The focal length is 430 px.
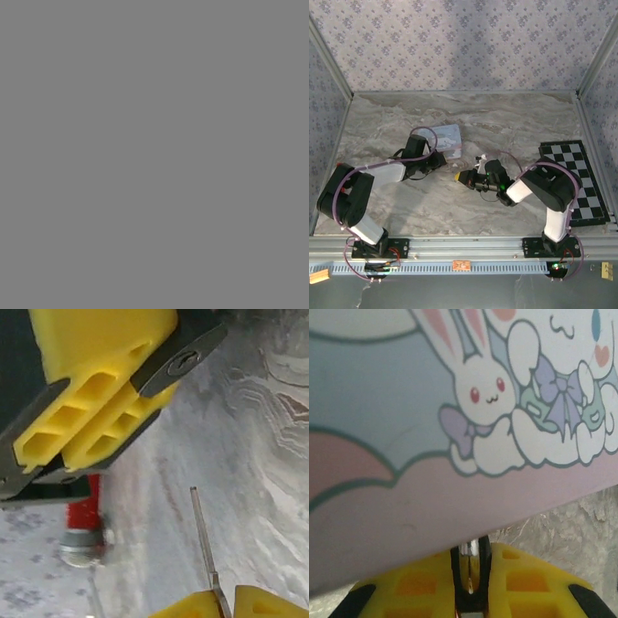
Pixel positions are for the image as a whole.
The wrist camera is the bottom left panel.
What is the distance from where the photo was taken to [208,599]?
86 mm

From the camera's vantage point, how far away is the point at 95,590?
620 millimetres

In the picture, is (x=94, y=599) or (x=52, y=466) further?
(x=94, y=599)

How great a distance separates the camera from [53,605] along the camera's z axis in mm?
682

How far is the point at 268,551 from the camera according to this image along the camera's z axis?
160 millimetres

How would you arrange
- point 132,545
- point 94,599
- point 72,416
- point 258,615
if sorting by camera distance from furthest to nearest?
point 94,599 → point 132,545 → point 72,416 → point 258,615

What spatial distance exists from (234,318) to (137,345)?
0.301 ft

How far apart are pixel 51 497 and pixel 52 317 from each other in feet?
0.254

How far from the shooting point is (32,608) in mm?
676

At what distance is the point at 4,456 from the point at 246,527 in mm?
100

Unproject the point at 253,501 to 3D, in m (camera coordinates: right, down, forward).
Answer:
(0.040, 0.016, 0.173)

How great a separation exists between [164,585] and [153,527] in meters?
0.045

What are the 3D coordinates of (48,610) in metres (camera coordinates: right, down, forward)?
(-0.156, 0.221, 0.682)

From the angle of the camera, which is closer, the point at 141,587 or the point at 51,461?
the point at 51,461

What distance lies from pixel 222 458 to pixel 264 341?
0.201 ft

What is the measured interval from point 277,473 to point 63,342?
88 mm

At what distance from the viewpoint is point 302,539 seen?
13.8 centimetres

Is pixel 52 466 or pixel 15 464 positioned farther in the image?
pixel 52 466

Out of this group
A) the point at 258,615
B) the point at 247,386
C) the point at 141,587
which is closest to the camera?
the point at 258,615

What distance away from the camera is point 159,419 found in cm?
31.2

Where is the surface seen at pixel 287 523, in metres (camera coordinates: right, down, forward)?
(0.047, 0.021, 0.148)

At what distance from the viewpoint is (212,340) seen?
0.121m

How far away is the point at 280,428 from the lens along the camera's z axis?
15.2 cm
